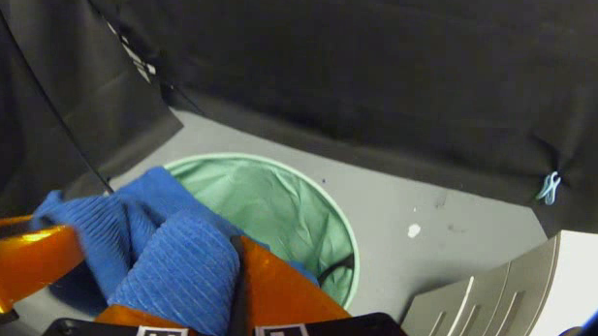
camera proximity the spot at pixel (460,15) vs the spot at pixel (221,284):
The spot at pixel (221,284).
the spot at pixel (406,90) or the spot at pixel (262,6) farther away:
The spot at pixel (406,90).
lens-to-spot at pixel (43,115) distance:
80.9 centimeters.
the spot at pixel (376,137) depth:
104.5 centimeters.
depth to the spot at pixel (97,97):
90.1 centimeters.
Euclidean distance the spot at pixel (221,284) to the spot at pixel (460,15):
75.1 centimeters.
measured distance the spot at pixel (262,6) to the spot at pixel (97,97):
70.1 centimeters.
